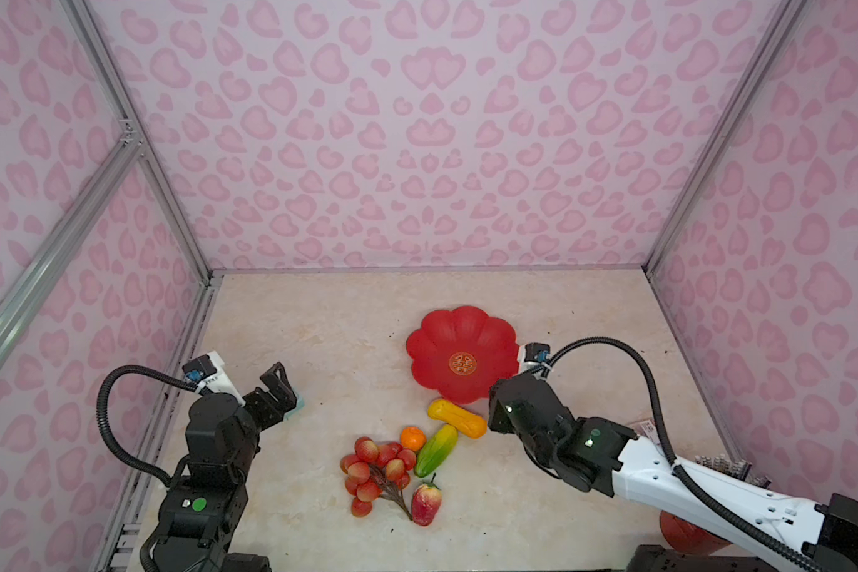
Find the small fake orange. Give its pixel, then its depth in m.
(412, 438), 0.891 m
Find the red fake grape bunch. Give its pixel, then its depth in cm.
(378, 470), 85.6 cm
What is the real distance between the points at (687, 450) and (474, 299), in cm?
55.5
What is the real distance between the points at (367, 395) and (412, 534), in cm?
29.1
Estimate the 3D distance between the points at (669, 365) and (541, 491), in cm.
44.5
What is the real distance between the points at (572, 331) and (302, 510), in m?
0.713
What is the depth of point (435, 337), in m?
1.073
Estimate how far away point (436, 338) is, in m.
1.079
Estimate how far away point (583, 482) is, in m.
0.555
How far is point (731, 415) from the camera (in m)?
0.996
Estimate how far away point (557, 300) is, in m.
1.176
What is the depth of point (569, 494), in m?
0.867
